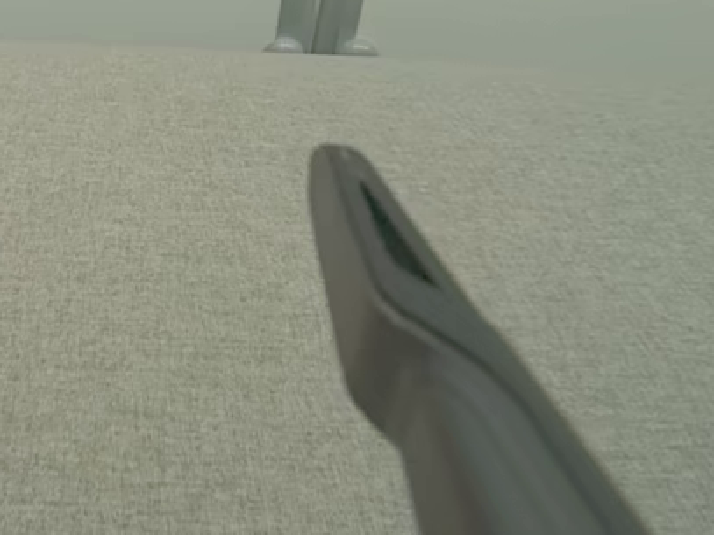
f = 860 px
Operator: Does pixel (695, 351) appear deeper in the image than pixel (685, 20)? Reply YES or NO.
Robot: NO
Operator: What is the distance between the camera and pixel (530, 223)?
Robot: Depth: 357 mm.
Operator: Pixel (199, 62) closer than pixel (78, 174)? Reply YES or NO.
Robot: NO
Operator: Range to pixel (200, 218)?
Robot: About 318 mm.
